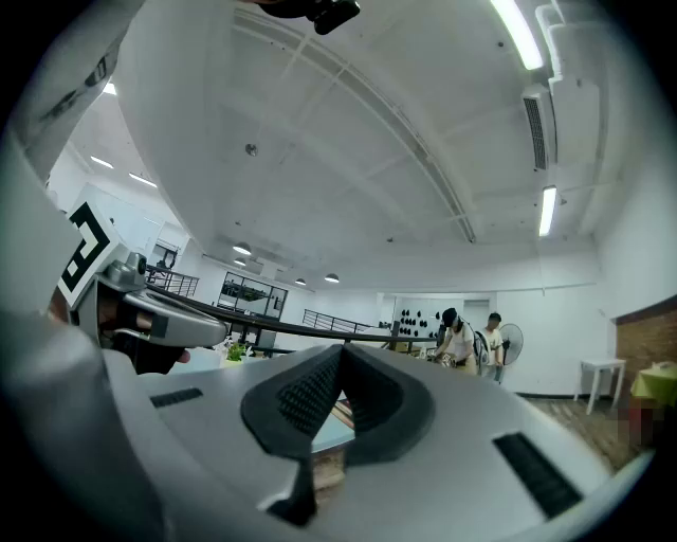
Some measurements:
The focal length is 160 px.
how far away is the spot at pixel [387, 278] from the camera in this shot
=> Approximately 501 cm.
how far away is the spot at pixel [212, 160] from the camera in this shot
=> Approximately 237 cm.
how far away is the spot at pixel [464, 333] from the camera in this shot
=> Approximately 146 cm.
how far away is the spot at pixel [235, 211] from the camera in this shot
=> Approximately 411 cm.
how far away is the spot at pixel [422, 258] from the camera in this shot
=> Approximately 426 cm.
